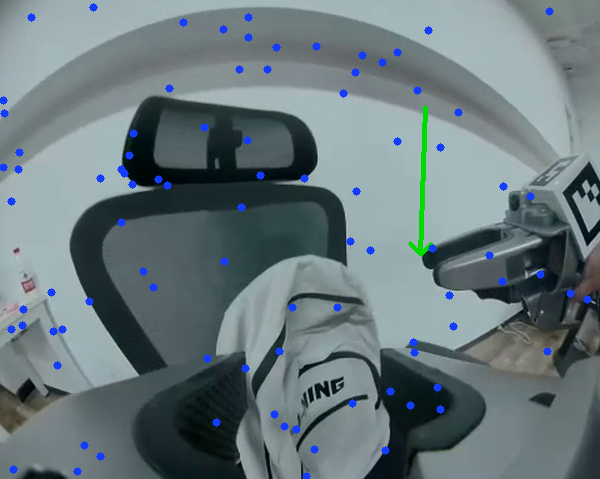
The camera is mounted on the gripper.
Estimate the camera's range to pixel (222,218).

33.4 cm

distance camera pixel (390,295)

59.0 cm

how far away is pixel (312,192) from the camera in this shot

44.5 cm

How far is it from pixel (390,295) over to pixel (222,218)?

57.2 cm

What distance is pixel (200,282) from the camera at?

29.5 cm

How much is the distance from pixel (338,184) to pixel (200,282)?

43.3 cm

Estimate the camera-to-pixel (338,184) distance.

53.6 cm

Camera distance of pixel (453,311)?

64.3 cm

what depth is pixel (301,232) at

43.8 cm

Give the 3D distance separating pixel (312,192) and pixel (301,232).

9.8 cm

